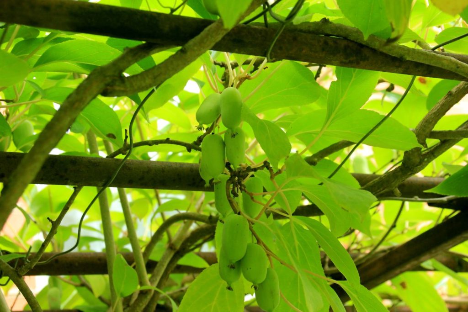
Side to side, the width of the thin twig at (151, 144) is about 3mm.
A grasp on the tree branch at (50, 235) requires a jaw opening of about 3mm.
Measured along its longest side, the young unripe fruit at (235, 237) is about 26mm.
From the image, the width of the young unripe fruit at (235, 237) is estimated at 15mm.
